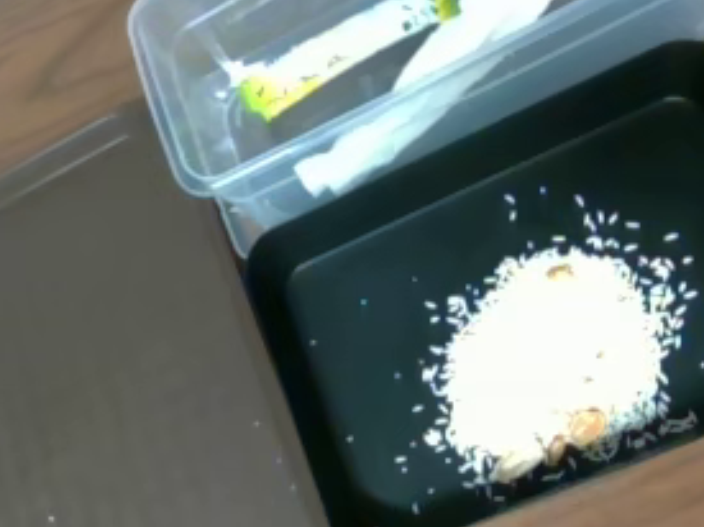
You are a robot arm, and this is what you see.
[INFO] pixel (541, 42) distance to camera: 417 millimetres.
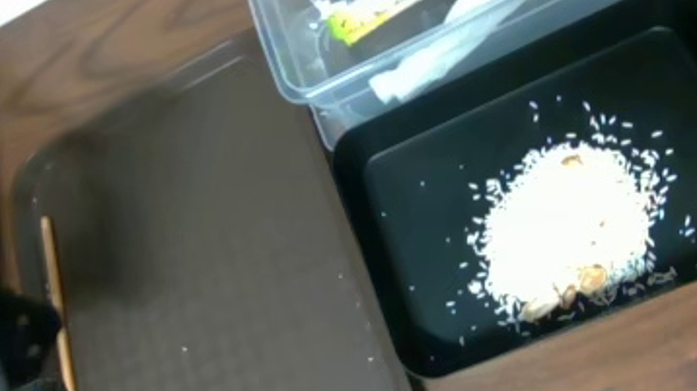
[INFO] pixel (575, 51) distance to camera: 446 millimetres.
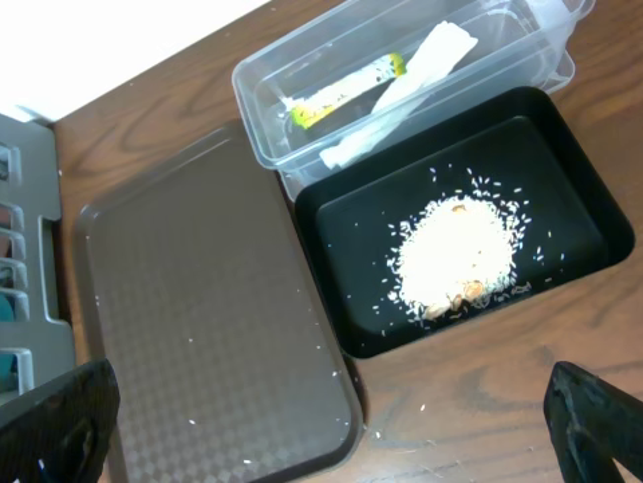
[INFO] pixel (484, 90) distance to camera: 417 millimetres.
